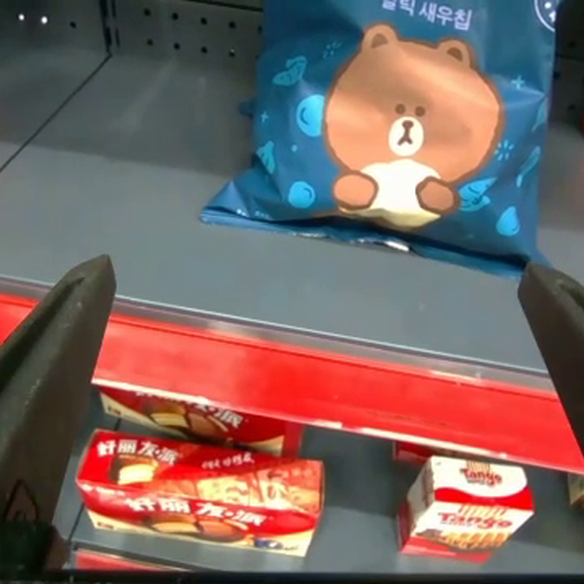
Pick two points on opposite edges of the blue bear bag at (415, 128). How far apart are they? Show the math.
Real span ≈ 14.9 cm
Opposite edges: (254, 117), (544, 137)
Span in the image = √((544 − 254)² + (137 − 117)²) = 291 px
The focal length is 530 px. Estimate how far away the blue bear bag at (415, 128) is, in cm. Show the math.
Depth = focal length × real span / span in the image = 530 × 14.9 / 291 = 27.1 cm
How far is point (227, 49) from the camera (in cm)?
46.5
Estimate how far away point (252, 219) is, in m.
0.31
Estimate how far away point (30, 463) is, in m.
0.08
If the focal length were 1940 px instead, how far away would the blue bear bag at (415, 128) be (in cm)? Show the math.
Depth = focal length × real span / span in the image = 1940 × 14.9 / 291 = 99.3 cm
